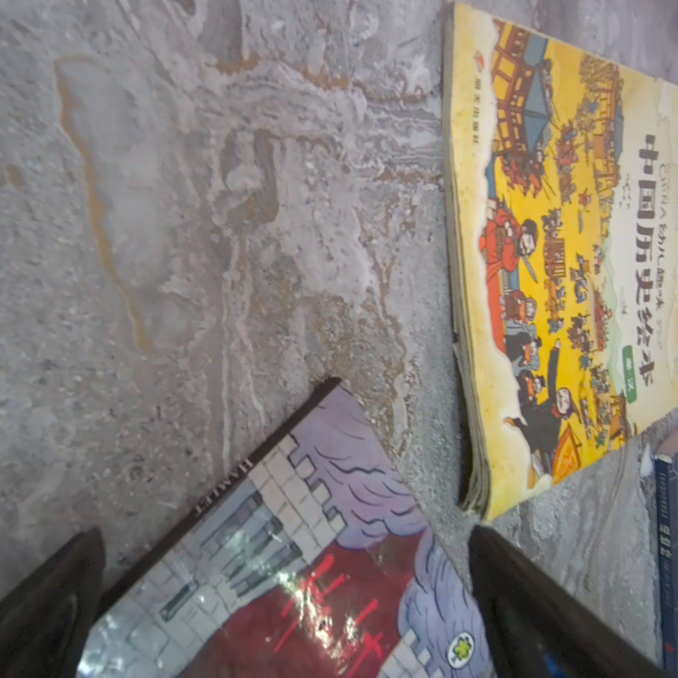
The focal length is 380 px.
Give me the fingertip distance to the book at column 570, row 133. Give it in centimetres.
The fingertips are 21.8 cm from the book at column 570, row 133.
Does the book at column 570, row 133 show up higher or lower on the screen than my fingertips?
The book at column 570, row 133 is higher in the photo.
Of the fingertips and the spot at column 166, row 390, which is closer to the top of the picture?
The spot at column 166, row 390 is closer to the top edge than the fingertips.
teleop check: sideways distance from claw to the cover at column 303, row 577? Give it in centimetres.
Roughly 0.6 cm right.
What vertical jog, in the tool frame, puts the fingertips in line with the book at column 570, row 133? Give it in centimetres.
For the arm to point straight at the book at column 570, row 133, its up/down shift in the gripper's own frame is 8.6 cm up.
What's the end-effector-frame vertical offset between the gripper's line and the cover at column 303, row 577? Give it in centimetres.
You need 3.5 cm down.
